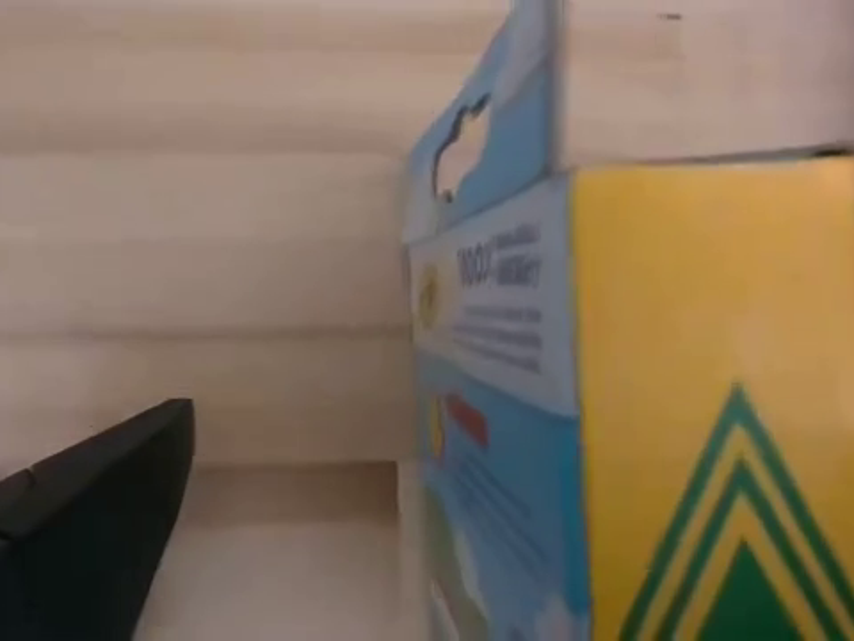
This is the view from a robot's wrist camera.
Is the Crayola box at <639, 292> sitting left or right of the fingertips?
right
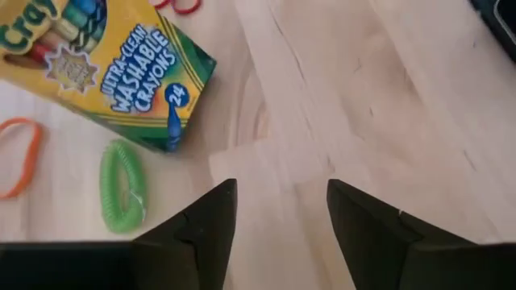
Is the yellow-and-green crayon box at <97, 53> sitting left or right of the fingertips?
left
